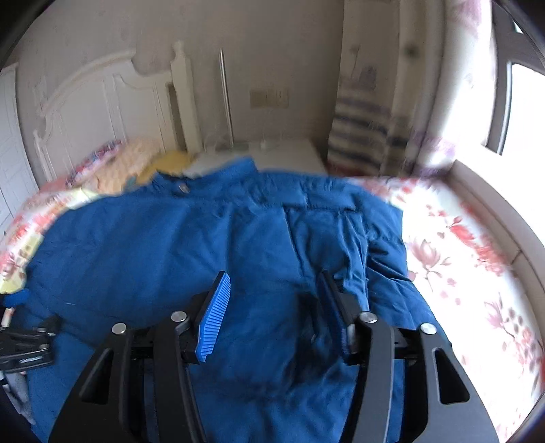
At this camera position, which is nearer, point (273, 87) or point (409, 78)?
point (409, 78)

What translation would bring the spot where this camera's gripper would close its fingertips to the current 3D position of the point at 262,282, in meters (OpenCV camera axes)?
(-0.008, -0.002, -0.004)

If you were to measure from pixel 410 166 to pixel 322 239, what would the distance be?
307 millimetres

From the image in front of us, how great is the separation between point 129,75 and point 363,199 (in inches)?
46.60

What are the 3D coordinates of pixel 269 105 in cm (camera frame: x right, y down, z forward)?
(-2.0, -55.1, 85.6)

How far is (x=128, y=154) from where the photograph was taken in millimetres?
768

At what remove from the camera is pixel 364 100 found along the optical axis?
0.553m

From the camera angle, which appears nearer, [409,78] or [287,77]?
[409,78]

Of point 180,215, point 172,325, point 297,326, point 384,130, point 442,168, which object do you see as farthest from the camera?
point 384,130

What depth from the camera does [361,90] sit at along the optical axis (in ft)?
1.774

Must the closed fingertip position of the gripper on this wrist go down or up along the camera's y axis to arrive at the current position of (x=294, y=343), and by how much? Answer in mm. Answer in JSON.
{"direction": "down", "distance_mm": 29}

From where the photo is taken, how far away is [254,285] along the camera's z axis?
0.409 feet

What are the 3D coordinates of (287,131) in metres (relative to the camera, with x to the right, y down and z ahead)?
(0.064, -0.448, 0.936)

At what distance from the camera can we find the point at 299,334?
0.106 m

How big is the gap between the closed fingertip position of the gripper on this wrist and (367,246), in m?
0.078

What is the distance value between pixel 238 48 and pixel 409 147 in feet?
2.741

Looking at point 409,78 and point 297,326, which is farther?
point 409,78

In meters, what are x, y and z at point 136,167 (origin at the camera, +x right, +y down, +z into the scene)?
(-0.593, -0.248, 0.745)

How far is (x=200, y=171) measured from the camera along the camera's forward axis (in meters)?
0.736

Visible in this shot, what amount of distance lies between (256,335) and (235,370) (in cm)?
2.5

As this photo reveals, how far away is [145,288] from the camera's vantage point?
124 mm

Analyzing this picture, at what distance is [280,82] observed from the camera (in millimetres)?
790

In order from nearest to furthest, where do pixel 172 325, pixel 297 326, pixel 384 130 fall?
pixel 172 325 → pixel 297 326 → pixel 384 130

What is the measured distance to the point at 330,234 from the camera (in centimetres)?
14.4

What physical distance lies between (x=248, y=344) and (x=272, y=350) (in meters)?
0.014

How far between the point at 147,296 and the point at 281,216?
11.7 centimetres

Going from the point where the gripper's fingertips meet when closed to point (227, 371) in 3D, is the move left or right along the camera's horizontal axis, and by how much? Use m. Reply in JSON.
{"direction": "left", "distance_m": 0.027}
